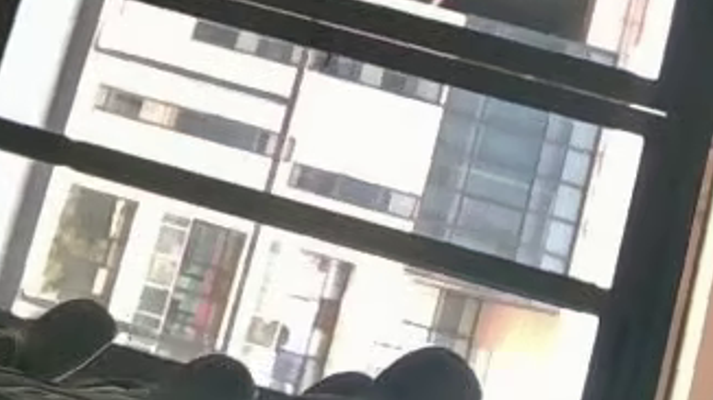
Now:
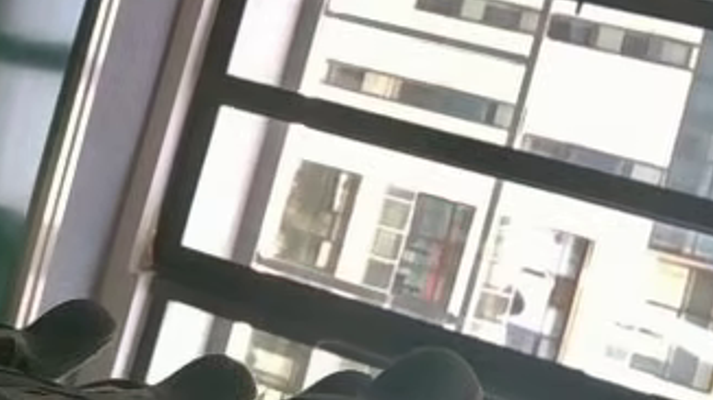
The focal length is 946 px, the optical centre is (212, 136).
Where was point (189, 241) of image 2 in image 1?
out of view
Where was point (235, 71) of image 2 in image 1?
out of view
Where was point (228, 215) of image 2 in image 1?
out of view
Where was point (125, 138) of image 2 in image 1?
out of view
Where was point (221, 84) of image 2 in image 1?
out of view
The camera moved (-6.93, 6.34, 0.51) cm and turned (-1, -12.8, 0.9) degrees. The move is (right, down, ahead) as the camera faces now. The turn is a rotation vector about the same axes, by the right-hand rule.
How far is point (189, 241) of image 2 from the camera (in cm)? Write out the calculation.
In image 1: out of view, so can't triangulate
Depth ≈ 288.6 cm
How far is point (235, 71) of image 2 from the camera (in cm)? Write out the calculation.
In image 1: out of view, so can't triangulate
Depth ≈ 292.7 cm
